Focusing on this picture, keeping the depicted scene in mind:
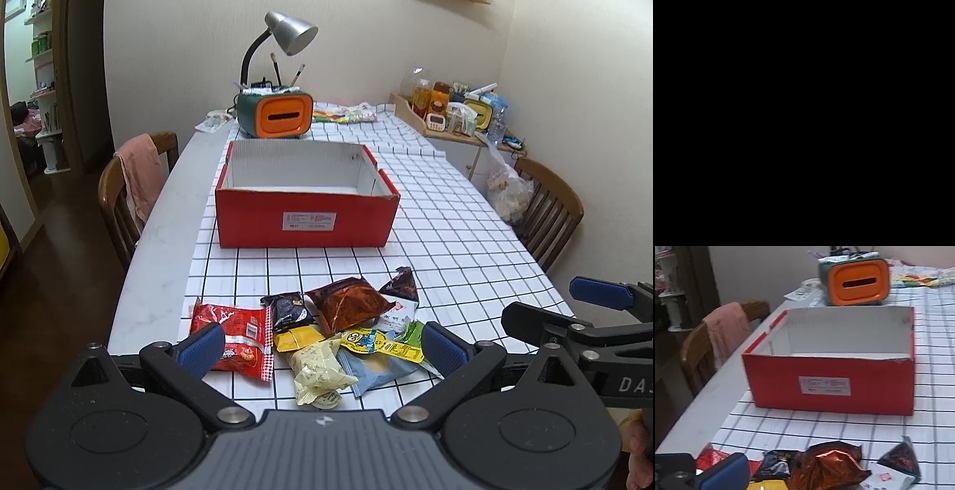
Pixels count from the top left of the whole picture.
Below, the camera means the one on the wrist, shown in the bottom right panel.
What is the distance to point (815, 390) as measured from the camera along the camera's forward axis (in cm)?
51.4

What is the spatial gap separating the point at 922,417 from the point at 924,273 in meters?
0.80

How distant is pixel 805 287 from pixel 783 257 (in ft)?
0.88

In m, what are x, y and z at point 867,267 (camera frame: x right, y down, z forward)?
(0.171, -0.285, 0.867)

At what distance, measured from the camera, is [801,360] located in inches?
19.12

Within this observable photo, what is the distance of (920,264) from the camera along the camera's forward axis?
120.7 cm

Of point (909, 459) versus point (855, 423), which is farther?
point (855, 423)

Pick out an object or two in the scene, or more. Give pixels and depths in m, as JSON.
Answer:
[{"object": "open red box", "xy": [834, 381], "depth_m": 0.490}]

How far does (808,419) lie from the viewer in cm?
52.8

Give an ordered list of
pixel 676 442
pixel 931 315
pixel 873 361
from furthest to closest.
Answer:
pixel 931 315
pixel 676 442
pixel 873 361

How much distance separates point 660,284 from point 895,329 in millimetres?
3467

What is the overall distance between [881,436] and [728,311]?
0.72 m

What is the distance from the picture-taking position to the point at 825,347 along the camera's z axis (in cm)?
70.8

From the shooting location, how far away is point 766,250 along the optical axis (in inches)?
53.17

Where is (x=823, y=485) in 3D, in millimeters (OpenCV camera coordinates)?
(20, 143, 374)

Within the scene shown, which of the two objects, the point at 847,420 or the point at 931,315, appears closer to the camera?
the point at 847,420

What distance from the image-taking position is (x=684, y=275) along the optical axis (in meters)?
2.85

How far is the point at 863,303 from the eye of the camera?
35.99 inches
